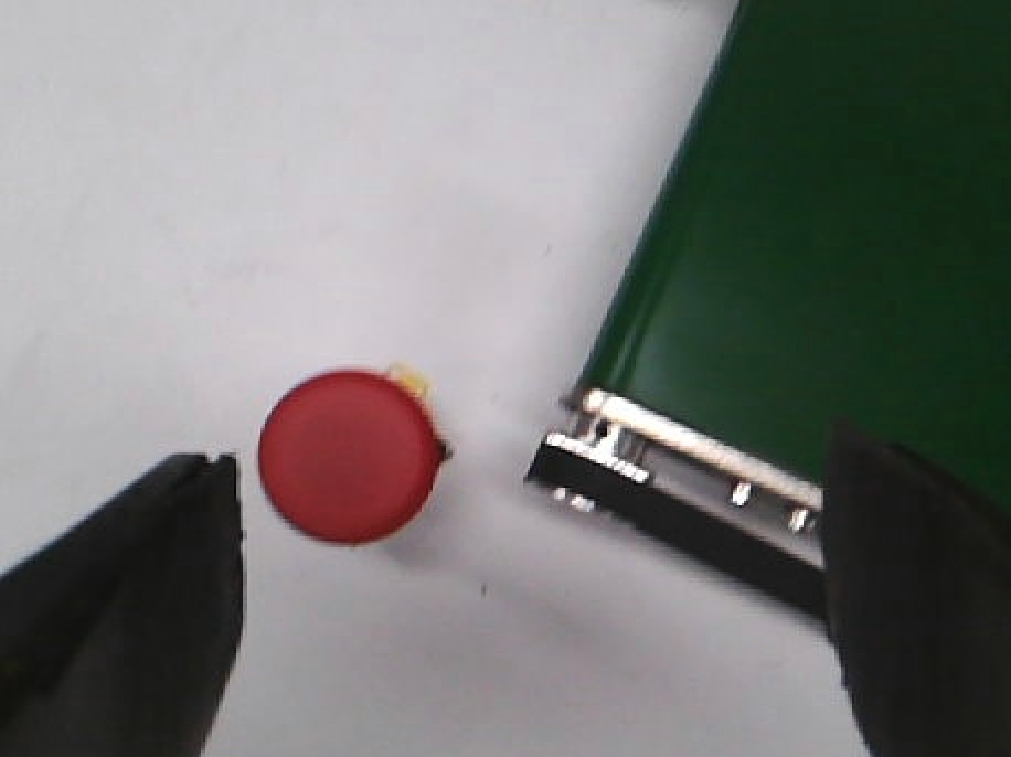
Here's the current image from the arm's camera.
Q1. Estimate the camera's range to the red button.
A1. 232 mm

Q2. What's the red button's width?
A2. 36 mm

